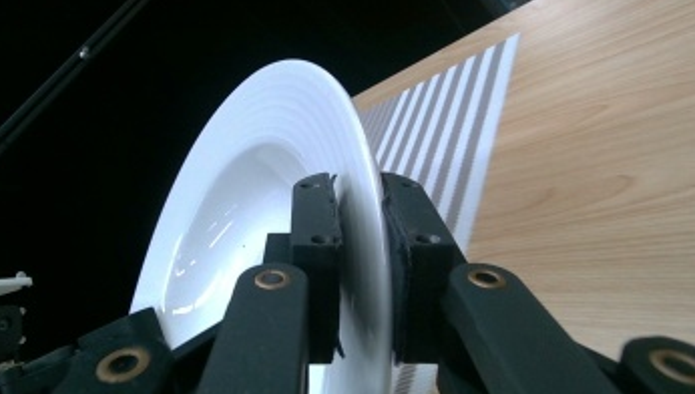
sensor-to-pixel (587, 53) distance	324 millimetres
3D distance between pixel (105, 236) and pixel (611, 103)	1099 millimetres
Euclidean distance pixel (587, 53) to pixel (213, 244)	293 millimetres
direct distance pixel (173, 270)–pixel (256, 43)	1214 millimetres
